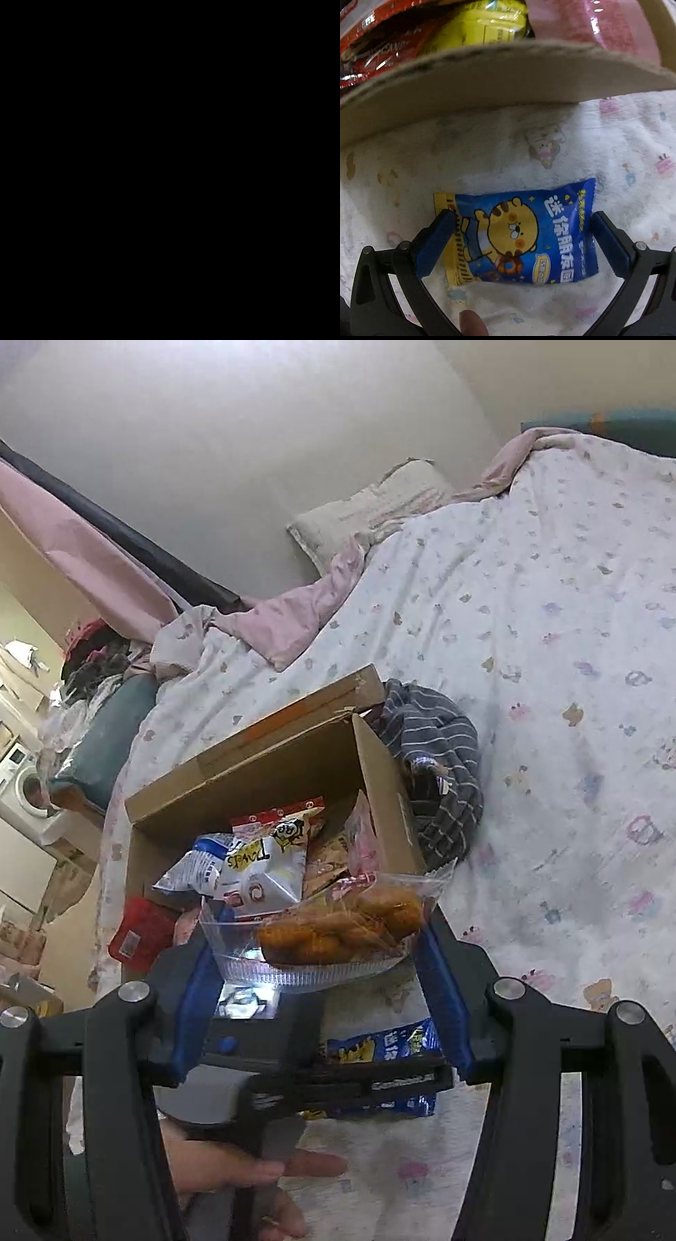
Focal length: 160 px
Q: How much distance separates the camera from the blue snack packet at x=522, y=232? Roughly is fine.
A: 9 centimeters
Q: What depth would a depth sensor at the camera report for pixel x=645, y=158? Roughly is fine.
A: 9 centimeters
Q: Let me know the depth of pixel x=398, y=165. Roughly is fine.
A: 10 centimeters
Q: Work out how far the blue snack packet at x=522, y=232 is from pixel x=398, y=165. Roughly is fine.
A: 10 centimeters
